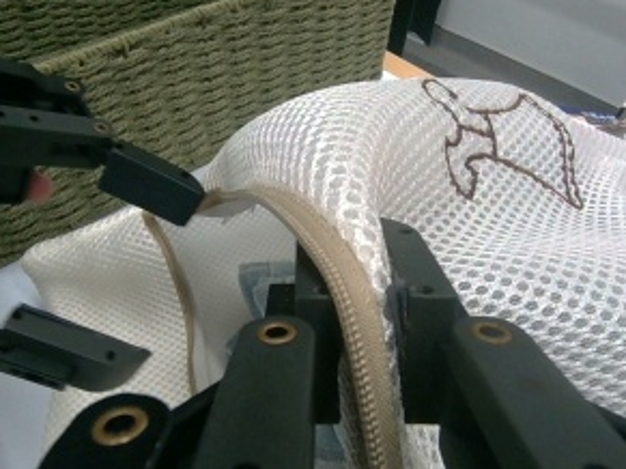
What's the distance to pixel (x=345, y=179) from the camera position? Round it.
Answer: Approx. 10cm
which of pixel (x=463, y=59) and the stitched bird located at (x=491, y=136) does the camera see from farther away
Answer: Pixel (x=463, y=59)
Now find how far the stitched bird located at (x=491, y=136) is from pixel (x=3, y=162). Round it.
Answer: Approx. 18cm
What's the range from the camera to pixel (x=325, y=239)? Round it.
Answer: Approx. 9cm
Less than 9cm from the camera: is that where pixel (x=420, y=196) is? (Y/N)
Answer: N
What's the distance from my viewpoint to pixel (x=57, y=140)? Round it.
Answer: Approx. 16cm
